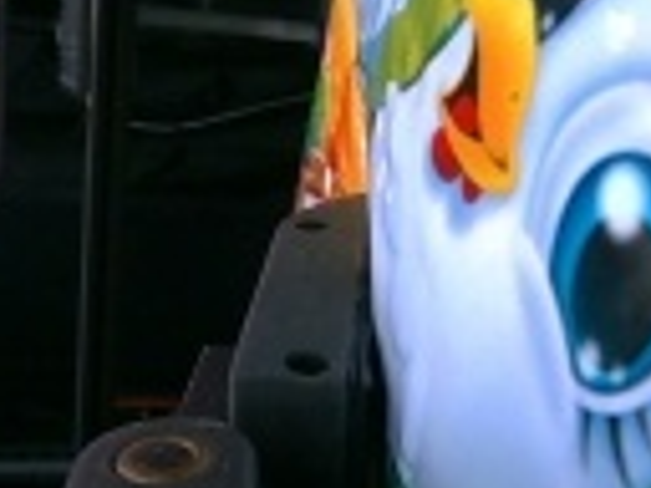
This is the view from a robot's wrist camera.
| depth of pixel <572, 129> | 7.0 cm. |
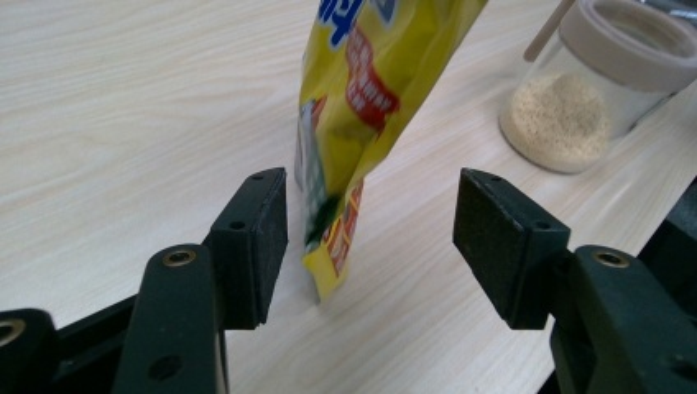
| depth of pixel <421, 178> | 23.2 cm. |
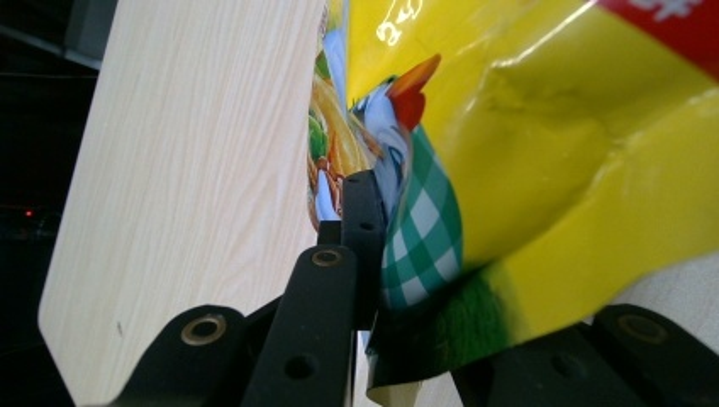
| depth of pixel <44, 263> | 123.9 cm. |
